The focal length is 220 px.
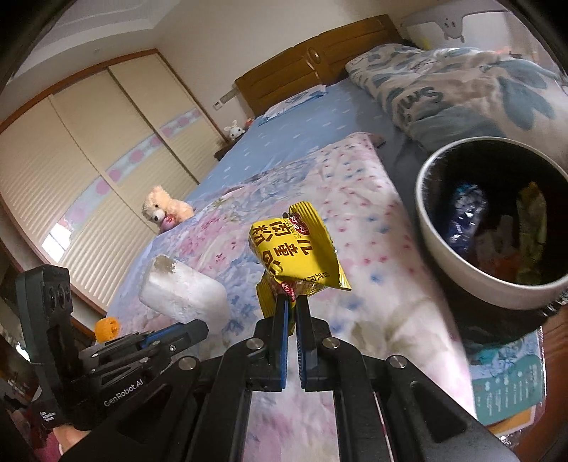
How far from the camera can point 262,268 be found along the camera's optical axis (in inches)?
10.11

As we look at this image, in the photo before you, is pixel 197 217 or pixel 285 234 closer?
pixel 285 234

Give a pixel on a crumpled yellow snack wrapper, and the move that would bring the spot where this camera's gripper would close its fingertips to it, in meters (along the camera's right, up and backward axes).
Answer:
(296, 254), offset (0.003, 0.031, 0.018)

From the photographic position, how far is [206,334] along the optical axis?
0.544 ft

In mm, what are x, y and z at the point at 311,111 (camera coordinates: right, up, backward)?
(139, 815, -1171)

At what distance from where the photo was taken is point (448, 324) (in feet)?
0.38

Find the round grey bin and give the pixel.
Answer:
[451, 256]

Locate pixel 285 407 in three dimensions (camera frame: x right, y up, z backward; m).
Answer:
(-0.003, -0.120, -0.127)

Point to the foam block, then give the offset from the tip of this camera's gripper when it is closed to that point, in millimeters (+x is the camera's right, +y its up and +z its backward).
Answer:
[183, 290], offset (-83, 1, -23)

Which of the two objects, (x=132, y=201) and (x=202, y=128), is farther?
(x=202, y=128)

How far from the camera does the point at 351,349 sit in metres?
0.07

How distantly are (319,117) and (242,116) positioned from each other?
1.65 m

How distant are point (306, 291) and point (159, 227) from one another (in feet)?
2.53

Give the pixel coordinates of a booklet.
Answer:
(511, 387)

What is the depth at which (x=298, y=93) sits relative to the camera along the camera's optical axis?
182.4 cm

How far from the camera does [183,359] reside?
0.216 feet

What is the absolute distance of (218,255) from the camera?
340 millimetres

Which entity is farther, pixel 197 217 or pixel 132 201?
pixel 132 201

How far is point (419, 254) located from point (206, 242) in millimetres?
367

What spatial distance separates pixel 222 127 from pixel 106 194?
1683 millimetres

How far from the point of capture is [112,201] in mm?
1247
